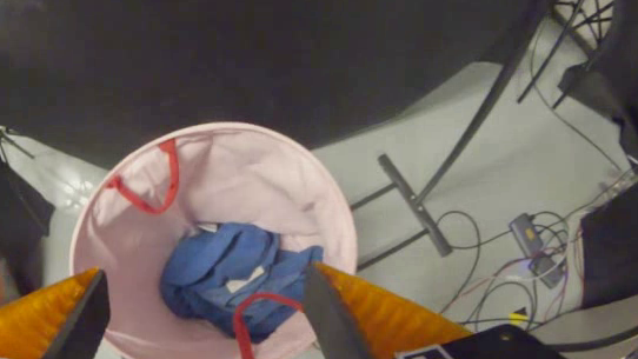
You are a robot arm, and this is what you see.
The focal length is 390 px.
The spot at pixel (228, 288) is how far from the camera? about 66.0 cm
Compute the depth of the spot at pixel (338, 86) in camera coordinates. about 75.0 cm
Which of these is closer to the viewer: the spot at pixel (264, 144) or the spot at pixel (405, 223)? the spot at pixel (264, 144)
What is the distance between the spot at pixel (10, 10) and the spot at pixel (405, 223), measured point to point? about 93.0 cm
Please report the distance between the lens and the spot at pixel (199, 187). about 59.3 cm
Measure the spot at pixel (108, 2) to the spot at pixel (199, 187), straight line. about 36.7 cm
